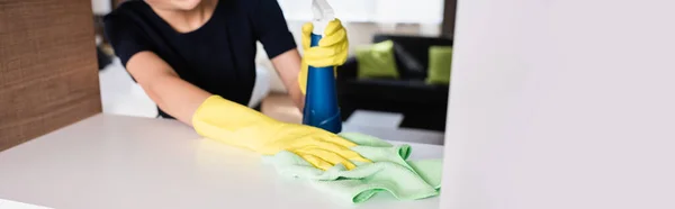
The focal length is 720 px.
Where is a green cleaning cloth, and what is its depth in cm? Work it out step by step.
Position in the image: (368, 173)
Edge pixels: (264, 160), (440, 175)
Span in the image = √((440 - 264)² + (175 - 160)²) = 177 px
Physical span ≈ 35.4 cm
Distance = focal length · physical span / span in the image = 720 · 35.4 / 177 = 144.0 cm
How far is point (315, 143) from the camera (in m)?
1.592
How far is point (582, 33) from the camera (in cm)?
111.6
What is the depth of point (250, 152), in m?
1.657
